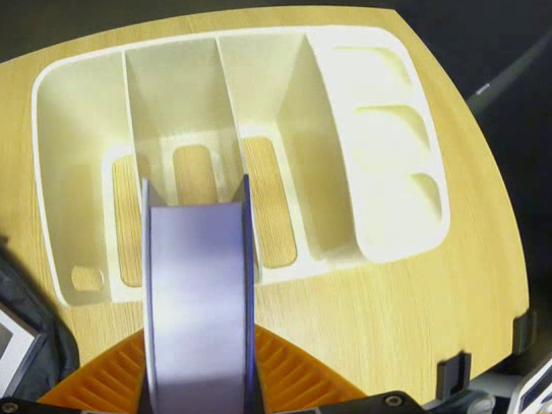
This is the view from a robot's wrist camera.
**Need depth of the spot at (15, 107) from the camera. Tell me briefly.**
The camera is 36.3 cm from the spot at (15, 107).

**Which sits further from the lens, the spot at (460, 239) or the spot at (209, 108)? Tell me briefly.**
Farther: the spot at (460, 239)

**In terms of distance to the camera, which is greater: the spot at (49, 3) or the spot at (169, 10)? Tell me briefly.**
It's the spot at (169, 10).

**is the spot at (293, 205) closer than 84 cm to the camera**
Yes.

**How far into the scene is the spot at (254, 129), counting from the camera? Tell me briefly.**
Close to 40.9 cm.

